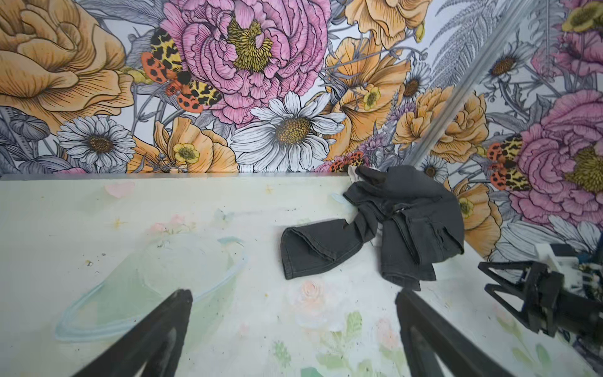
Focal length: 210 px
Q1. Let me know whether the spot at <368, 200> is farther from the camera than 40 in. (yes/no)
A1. No

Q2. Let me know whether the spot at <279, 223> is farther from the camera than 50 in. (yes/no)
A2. No

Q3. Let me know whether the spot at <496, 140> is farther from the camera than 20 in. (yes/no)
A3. Yes

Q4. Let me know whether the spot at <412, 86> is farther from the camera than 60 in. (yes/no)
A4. No

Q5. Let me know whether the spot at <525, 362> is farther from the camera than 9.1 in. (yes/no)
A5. Yes

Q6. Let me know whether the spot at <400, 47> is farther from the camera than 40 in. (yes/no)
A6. No

